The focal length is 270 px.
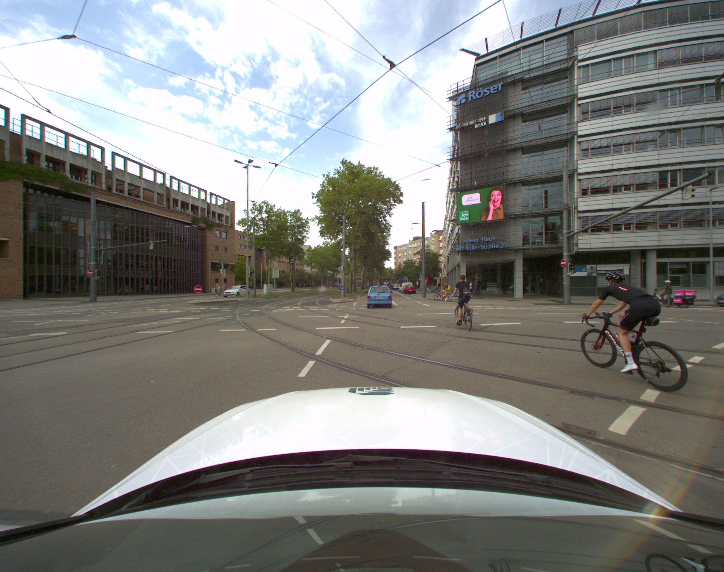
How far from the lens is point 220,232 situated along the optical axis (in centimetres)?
5635

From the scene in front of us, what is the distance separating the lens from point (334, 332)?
29.4 feet

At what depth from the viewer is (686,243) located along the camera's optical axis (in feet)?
70.6

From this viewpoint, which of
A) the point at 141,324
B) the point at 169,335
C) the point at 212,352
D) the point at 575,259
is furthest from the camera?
the point at 575,259

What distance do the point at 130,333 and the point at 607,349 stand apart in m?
13.0

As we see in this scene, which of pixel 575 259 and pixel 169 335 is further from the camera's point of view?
pixel 575 259

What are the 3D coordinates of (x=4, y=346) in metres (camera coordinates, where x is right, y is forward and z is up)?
(-9.72, 7.26, -1.65)

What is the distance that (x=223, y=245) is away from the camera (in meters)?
57.0

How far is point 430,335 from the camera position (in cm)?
815

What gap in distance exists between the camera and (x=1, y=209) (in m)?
27.9

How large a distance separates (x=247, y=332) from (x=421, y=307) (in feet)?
39.2

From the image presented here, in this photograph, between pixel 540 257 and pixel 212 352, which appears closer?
pixel 212 352

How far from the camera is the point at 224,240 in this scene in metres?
57.6

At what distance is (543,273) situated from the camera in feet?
99.4

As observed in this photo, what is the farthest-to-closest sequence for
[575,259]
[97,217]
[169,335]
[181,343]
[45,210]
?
[97,217], [45,210], [575,259], [169,335], [181,343]

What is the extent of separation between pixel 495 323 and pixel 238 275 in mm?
73061

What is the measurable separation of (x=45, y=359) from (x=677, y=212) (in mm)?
36420

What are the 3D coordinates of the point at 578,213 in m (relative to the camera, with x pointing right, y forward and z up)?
(18.59, 23.86, 6.19)

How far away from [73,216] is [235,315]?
1387 inches

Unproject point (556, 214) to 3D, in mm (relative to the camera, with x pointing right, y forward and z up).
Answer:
(17792, 25445, 6500)

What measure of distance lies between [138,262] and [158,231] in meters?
5.63

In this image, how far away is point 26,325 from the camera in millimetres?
11248
